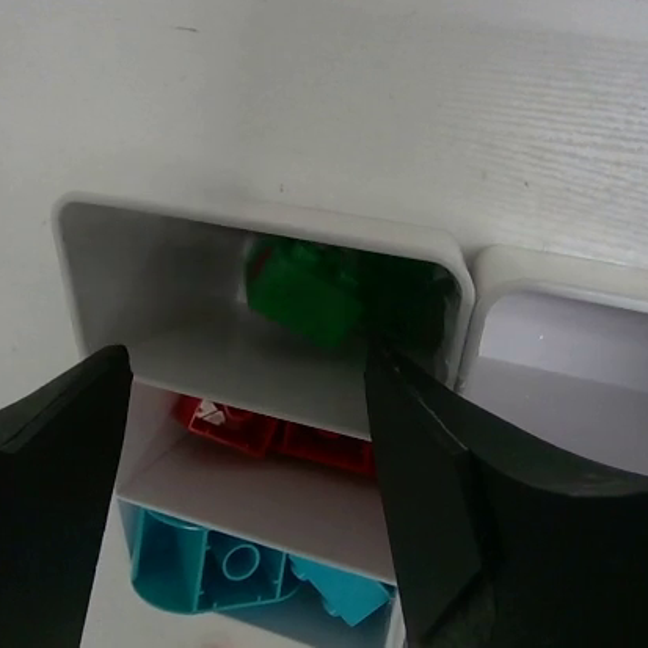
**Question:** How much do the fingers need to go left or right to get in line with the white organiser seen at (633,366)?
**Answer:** 0.141 m to the right

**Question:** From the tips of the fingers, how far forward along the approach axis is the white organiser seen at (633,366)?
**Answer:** about 0.039 m

